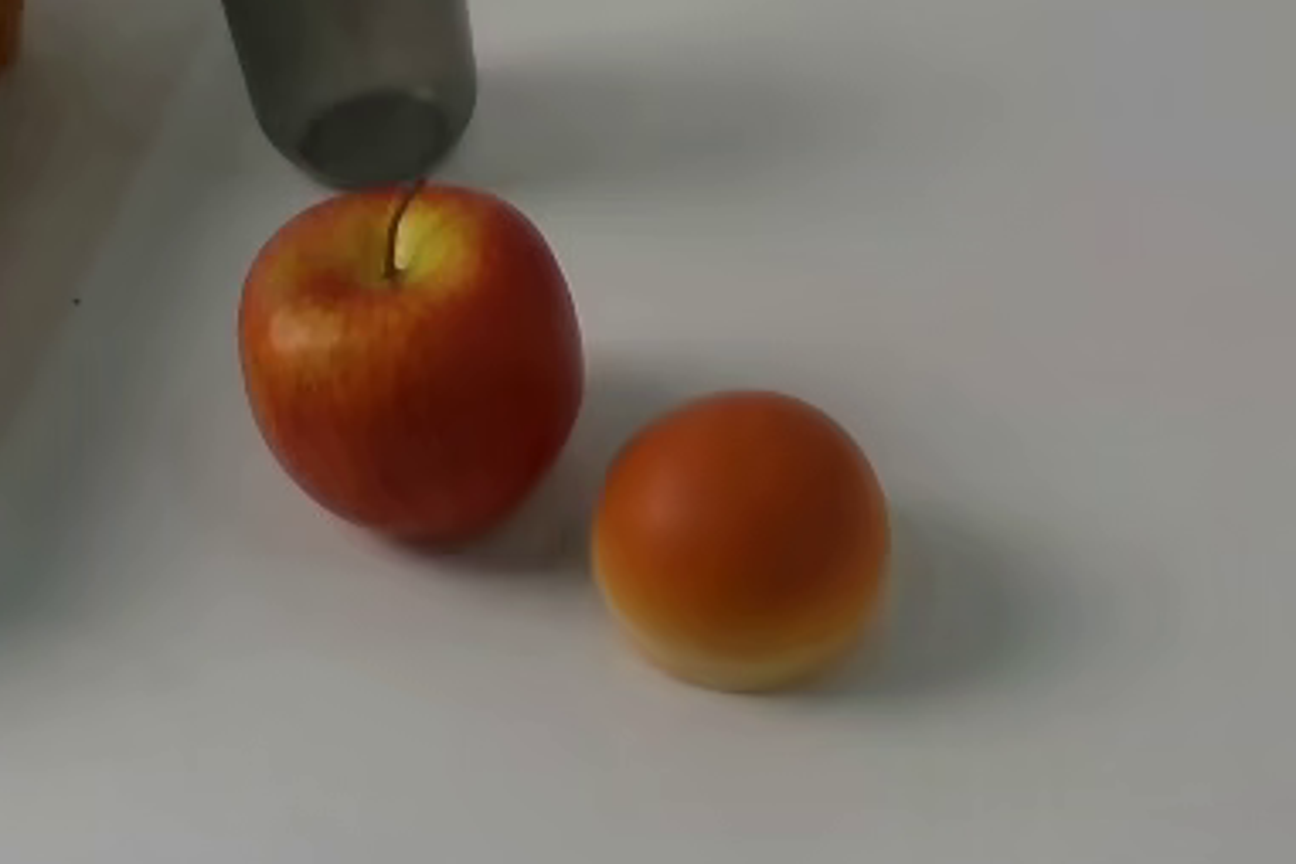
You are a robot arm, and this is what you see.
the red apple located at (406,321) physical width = 7.7cm
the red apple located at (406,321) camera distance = 45.3cm
